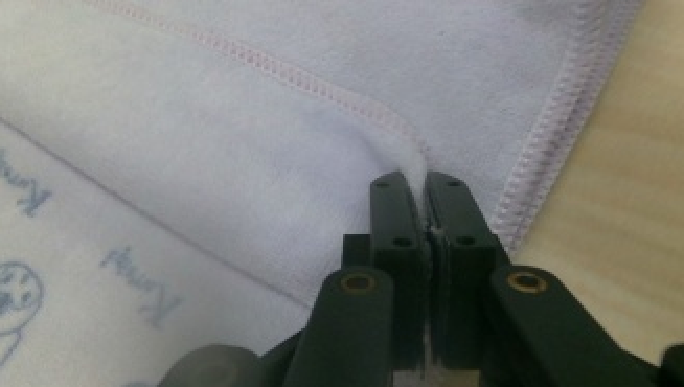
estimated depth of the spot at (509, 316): 6.2 cm
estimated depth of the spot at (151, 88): 14.7 cm
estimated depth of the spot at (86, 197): 13.1 cm
